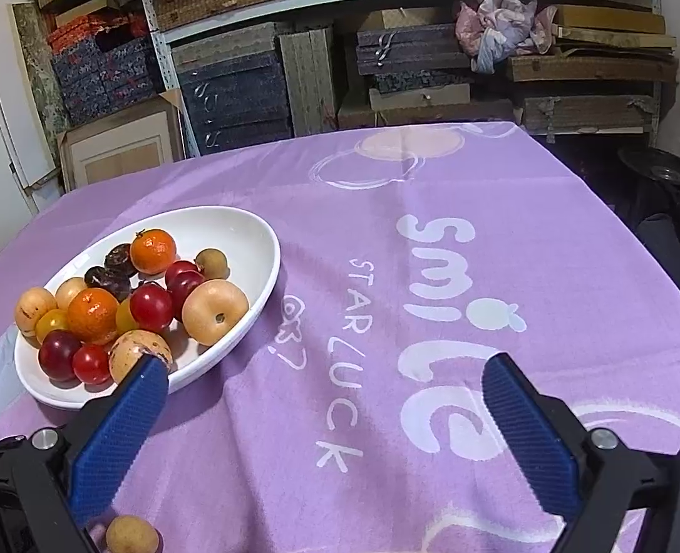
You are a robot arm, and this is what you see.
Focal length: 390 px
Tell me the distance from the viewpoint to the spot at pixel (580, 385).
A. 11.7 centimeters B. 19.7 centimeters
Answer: B.
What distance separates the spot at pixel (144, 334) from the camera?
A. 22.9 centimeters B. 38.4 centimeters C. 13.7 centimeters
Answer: A.
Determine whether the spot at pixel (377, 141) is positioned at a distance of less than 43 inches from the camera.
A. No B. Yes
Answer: B.
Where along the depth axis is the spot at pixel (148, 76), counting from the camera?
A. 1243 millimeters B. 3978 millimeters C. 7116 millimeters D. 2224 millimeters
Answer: A.
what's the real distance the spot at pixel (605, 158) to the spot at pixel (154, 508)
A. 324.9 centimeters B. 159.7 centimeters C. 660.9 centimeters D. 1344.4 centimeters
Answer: B.
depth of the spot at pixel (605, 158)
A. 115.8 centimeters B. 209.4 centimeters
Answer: A.
